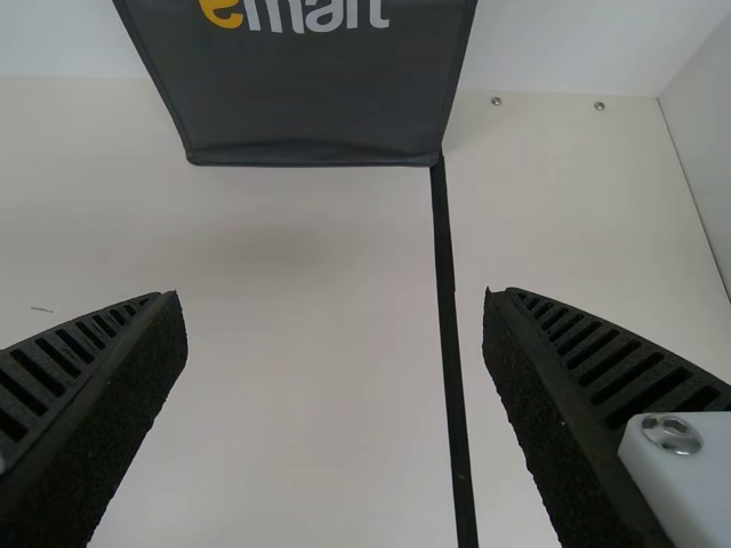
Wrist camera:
What's the camera's distance to pixel (56, 322)?
441 millimeters.
Pixel (214, 289) and pixel (635, 360): which one is nearer to the camera?
Pixel (635, 360).
Is distance camera to pixel (351, 147) smaller than 300 millimeters?
No.
So how far away from us is pixel (226, 268) in this picture?
471 millimeters.
I'd like the distance from the camera to pixel (314, 256).
481 millimeters.
